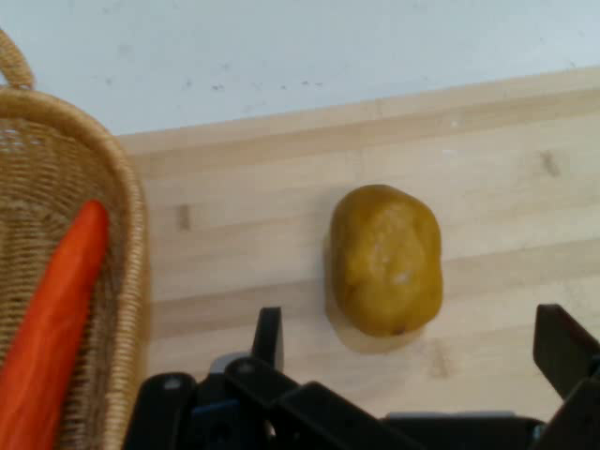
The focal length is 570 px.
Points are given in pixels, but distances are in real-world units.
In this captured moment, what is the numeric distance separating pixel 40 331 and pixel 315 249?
164 mm

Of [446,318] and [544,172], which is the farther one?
[544,172]

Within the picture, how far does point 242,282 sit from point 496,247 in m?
0.161

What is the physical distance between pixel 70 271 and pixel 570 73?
371 millimetres

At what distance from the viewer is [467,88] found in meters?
0.423

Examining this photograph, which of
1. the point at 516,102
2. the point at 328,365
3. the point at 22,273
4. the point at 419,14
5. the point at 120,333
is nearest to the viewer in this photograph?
the point at 120,333

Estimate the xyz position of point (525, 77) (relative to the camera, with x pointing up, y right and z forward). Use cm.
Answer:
(10.9, 16.7, 42.5)

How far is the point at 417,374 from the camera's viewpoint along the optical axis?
32.3 centimetres

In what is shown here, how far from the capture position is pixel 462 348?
0.329 meters

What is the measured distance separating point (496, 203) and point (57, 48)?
0.396 m

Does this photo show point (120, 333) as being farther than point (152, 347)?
No

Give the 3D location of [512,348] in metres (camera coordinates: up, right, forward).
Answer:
(-0.071, 0.121, 0.327)

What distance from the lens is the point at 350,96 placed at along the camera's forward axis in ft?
1.481

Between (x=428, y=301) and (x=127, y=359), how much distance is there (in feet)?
0.503

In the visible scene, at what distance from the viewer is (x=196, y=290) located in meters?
0.356

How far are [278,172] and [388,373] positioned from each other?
156 mm

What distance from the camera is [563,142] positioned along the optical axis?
15.45 inches

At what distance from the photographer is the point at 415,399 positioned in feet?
1.040

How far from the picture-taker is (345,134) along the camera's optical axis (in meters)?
0.410

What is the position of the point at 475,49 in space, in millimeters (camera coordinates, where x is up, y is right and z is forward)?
(143, 143, 465)

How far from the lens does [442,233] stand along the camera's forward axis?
365mm

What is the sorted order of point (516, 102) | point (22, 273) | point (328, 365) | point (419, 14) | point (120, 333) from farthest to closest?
point (419, 14) → point (516, 102) → point (22, 273) → point (328, 365) → point (120, 333)

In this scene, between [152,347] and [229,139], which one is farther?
[229,139]
